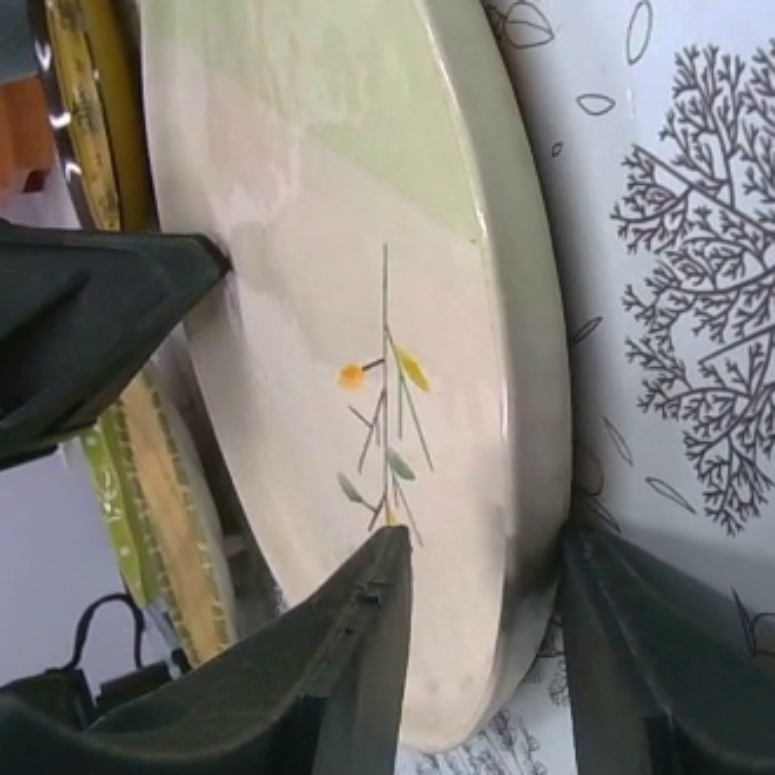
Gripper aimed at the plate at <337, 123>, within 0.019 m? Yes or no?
No.
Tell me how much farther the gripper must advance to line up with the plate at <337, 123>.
Something like 3.0 in.
